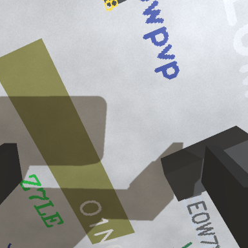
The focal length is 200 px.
The 3D distance between the surface at (x=186, y=110) and the block at (x=191, y=160) comes to 0.03m.
The distance from the camera to the block at (x=191, y=160) is 0.13m.
The z-distance from the camera to the surface at (x=123, y=71) is 0.14m.
The distance between the lens and the surface at (x=52, y=107) is 0.15m.
From the viewpoint of this photo, the surface at (x=233, y=213) is 0.08m away.
The vector from the surface at (x=233, y=213) to the surface at (x=25, y=169) has a length of 0.15m.
From the viewpoint of this photo, the surface at (x=25, y=169) is 0.17m away.
